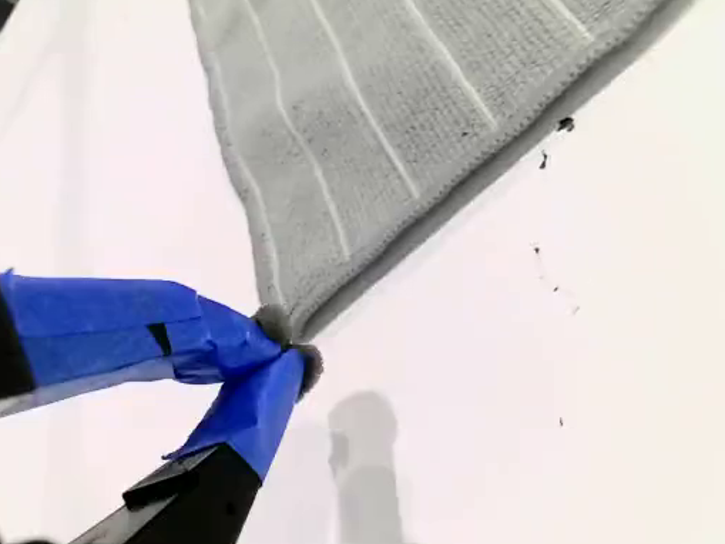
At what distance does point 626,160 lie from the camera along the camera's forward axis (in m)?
0.128

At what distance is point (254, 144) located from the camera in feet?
0.730

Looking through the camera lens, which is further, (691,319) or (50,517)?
(50,517)

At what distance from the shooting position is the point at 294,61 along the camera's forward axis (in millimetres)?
224

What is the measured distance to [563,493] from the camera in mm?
116

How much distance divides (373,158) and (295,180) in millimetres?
32

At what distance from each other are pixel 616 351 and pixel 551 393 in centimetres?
1.4

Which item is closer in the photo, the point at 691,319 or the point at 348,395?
the point at 691,319

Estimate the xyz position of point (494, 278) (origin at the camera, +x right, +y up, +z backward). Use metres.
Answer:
(0.028, -0.001, -0.136)

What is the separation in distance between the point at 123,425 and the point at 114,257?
0.288ft

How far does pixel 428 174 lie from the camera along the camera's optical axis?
0.162 m

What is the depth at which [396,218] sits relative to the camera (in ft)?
0.537

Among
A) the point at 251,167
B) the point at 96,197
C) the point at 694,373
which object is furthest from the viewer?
the point at 96,197

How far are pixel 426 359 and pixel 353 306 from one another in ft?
0.097

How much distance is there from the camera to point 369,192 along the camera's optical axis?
0.175 metres

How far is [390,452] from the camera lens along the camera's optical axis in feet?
0.472

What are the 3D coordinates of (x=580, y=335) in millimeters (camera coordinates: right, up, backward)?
(41, -12, -123)

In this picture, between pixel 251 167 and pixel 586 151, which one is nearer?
pixel 586 151

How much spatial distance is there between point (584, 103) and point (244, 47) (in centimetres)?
15.6

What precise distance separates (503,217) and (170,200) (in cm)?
16.2

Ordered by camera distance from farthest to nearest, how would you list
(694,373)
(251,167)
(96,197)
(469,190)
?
(96,197), (251,167), (469,190), (694,373)

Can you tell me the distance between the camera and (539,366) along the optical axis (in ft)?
0.415

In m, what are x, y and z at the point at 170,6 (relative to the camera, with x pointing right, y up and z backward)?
(-0.094, 0.129, -0.317)
